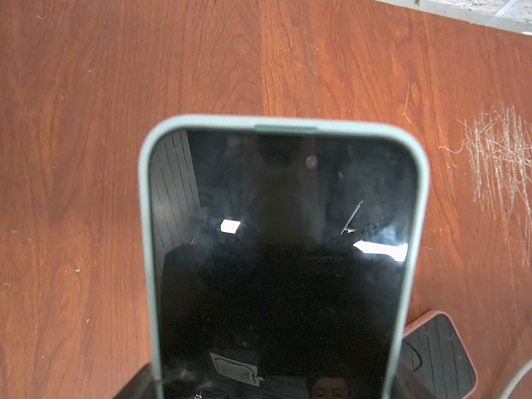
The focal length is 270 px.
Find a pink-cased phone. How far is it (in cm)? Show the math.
Pixel: (438, 357)
Edges: (414, 322), (467, 398)
Apparent size = √((467 − 414)² + (398 − 322)²) = 93 px
True size ≈ 8.3 cm
Depth = focal length × true size / apparent size = 270 × 8.3 / 93 = 24.1 cm
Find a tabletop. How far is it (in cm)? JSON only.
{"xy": [14, 173], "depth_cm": 20.7}
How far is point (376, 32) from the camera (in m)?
0.312
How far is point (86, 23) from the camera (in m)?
0.239
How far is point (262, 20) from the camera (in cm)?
28.1
